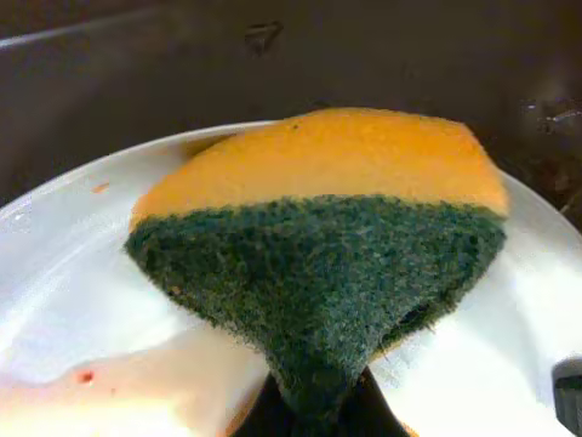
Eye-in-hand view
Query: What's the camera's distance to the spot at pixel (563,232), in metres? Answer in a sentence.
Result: By my estimate, the spot at pixel (563,232) is 0.104 m from the camera.
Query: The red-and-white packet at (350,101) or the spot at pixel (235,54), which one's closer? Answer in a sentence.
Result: No red-and-white packet in view, so I can't say.
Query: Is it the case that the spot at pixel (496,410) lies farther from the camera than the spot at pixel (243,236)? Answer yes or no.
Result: Yes.
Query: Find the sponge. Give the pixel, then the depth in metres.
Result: (323,231), 0.061 m
